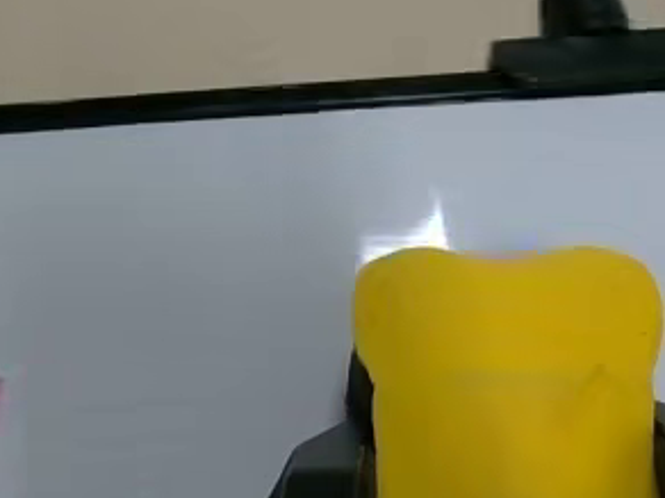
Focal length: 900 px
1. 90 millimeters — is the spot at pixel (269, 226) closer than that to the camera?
No.
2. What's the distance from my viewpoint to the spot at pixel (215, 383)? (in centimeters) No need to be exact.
I'd estimate 11 centimeters.
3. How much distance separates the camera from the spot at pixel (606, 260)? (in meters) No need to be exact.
Roughly 0.10 meters.
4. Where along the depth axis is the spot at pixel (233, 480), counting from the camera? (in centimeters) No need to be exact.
About 10 centimeters.
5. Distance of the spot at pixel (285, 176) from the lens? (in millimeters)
Approximately 116 millimeters.
